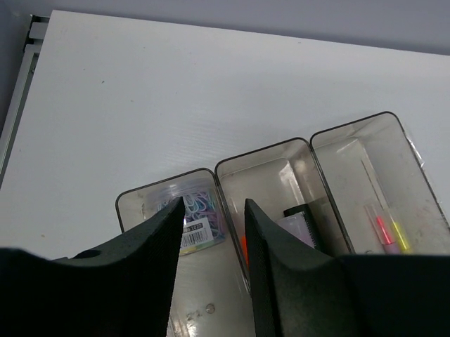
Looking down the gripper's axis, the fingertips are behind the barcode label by 0.011 m.
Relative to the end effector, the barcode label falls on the left.
